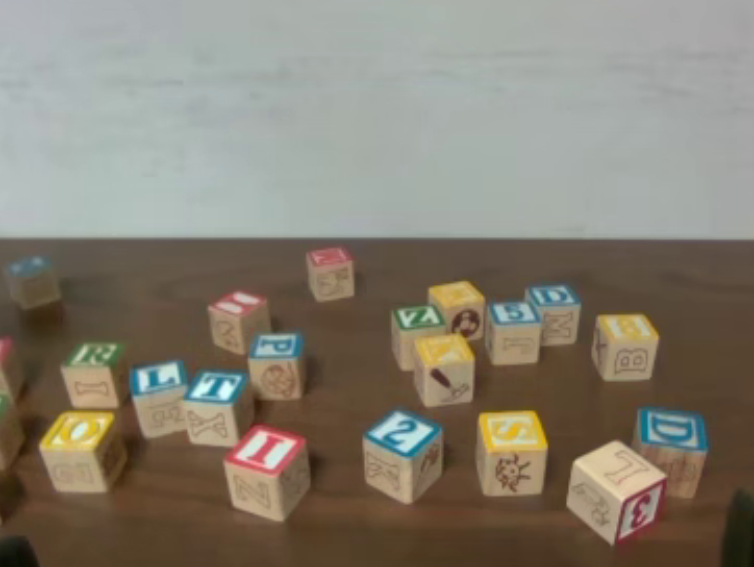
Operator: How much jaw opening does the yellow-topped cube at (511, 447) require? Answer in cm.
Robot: Something like 3.2 cm.
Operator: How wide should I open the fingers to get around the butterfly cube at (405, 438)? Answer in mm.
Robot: The butterfly cube at (405, 438): about 42 mm.
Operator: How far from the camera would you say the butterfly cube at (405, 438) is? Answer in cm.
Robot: Its depth is about 32.8 cm.
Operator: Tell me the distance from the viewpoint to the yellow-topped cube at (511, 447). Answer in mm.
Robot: 321 mm from the camera.
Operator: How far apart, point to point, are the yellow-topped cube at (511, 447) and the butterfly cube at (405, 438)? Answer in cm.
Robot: Around 5.1 cm, point to point.
